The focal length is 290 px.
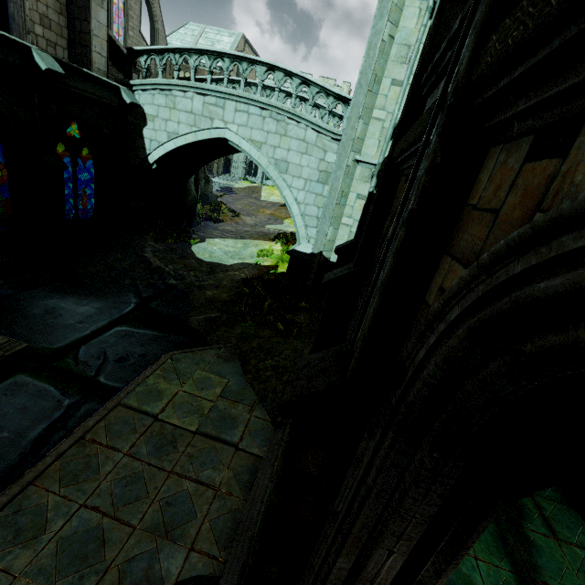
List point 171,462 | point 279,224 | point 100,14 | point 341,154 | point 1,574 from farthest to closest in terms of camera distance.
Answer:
point 279,224
point 100,14
point 341,154
point 171,462
point 1,574

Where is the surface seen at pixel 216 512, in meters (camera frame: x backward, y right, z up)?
(-4.22, -1.10, -3.17)

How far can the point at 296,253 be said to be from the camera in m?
11.6

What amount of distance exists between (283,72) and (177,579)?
13.3 metres

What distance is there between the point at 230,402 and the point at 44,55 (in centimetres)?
1070

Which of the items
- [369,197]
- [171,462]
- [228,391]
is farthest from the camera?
[369,197]

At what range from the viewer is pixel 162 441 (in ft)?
16.6

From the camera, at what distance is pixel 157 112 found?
11.6 m

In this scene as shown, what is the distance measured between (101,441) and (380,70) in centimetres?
1222

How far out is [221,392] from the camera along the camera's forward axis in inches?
251

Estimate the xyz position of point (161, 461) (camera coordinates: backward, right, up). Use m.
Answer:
(-4.74, -2.12, -2.73)

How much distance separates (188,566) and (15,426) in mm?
3846

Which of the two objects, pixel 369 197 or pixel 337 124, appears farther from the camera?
pixel 337 124

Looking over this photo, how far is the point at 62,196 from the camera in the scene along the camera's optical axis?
9727 mm

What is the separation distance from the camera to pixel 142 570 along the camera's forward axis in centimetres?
347

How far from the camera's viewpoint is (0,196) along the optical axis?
1480 cm

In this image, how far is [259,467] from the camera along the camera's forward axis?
503 cm

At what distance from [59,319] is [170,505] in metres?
6.28

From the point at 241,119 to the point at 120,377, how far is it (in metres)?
9.81

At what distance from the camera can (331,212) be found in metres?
10.8

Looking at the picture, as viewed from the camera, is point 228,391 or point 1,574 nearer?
point 1,574

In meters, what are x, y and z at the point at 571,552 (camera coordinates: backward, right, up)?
(-4.71, 4.50, -4.19)

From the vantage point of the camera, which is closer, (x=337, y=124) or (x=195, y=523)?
(x=195, y=523)
